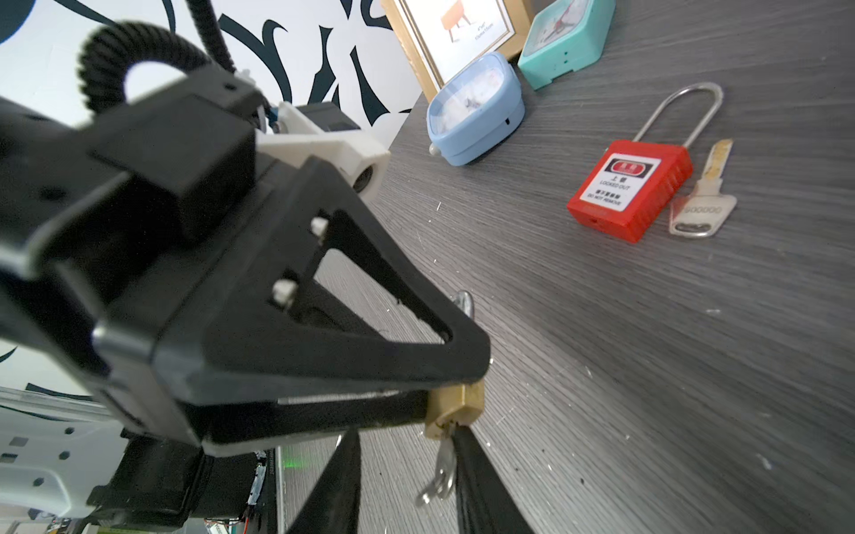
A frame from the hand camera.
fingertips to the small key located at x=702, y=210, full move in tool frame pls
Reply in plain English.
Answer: Move 146 mm right, 46 mm up and 80 mm forward.
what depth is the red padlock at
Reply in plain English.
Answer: About 158 mm from the camera.
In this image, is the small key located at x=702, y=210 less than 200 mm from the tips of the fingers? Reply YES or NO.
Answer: YES.
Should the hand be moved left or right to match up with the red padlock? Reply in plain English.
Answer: Pretty sure it's right.
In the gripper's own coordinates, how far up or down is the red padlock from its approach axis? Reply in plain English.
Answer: That's 58 mm up, gripper frame.
